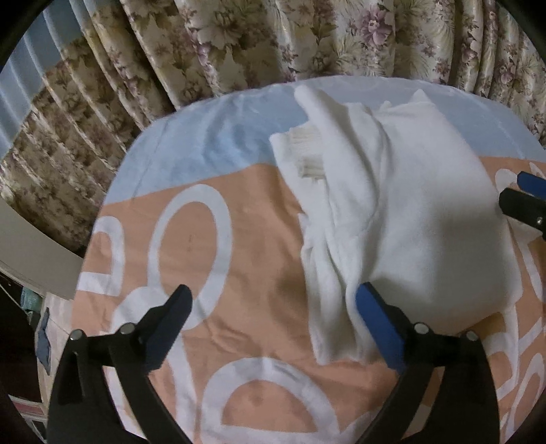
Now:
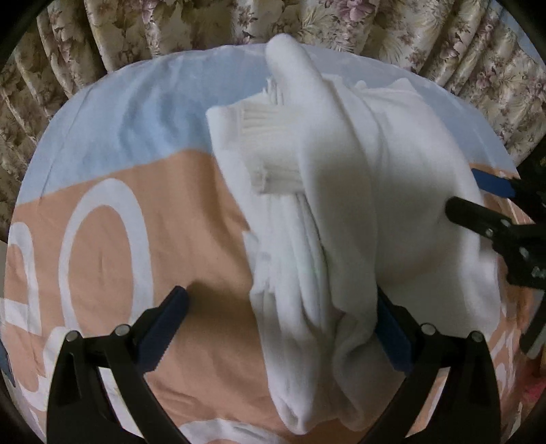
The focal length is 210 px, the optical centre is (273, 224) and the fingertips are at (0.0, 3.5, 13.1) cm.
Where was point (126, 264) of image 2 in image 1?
[211, 238]
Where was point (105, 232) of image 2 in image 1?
[195, 218]
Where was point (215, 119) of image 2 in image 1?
[276, 141]
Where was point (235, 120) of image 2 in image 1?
[289, 141]
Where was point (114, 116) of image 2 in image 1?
[196, 141]
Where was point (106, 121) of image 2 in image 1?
[189, 144]
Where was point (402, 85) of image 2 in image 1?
[418, 98]
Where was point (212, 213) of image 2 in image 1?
[278, 203]
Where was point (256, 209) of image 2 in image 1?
[306, 196]
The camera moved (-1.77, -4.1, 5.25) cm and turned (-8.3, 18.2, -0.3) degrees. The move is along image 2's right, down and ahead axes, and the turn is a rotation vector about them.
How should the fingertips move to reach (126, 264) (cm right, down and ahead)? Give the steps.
Same point in image 1: (211, 238)
Lens distortion: too large to triangulate
Estimated depth ≈ 11.2 cm
Right of the camera ≈ -9.7 cm
Down from the camera ≈ 2.7 cm
From the fingertips = (right, down, depth) − fingertips = (-9.7, 2.7, 11.2) − (0.0, 3.5, 13.1) = (-9.7, -0.8, -1.9) cm
Is that point where the fingertips would close? no
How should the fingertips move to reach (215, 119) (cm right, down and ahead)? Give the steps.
Same point in image 1: (276, 141)
Lens distortion: too large to triangulate
Estimated depth ≈ 14.4 cm
Right of the camera ≈ -4.5 cm
Down from the camera ≈ -8.2 cm
From the fingertips = (right, down, depth) − fingertips = (-4.5, -8.2, 14.4) − (0.0, 3.5, 13.1) = (-4.5, -11.7, 1.3) cm
Is that point where the fingertips would close? no
